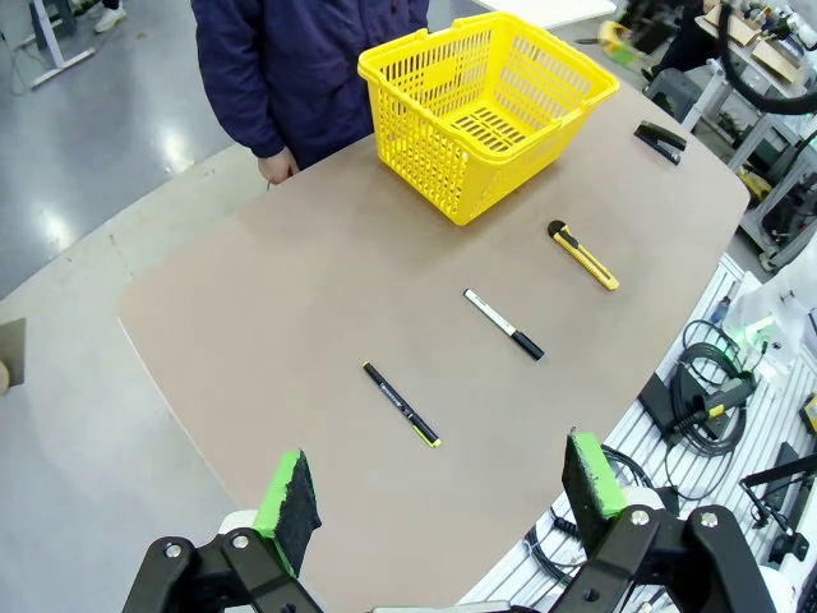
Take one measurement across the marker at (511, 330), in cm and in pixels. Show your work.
True size ≈ 13.6 cm
Edges: (466, 290), (540, 356)
Size in the image = √((540 - 466)² + (356 - 290)²) = 99 px
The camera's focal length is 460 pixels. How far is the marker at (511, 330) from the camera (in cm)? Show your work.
Distance = focal length · true size / size in the image = 460 · 13.6 / 99 = 63.2 cm
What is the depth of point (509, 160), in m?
0.507
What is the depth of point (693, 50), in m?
2.091
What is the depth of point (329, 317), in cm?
59.3
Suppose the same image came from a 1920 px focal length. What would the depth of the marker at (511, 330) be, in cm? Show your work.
Distance = focal length · true size / size in the image = 1920 · 13.6 / 99 = 263.8 cm
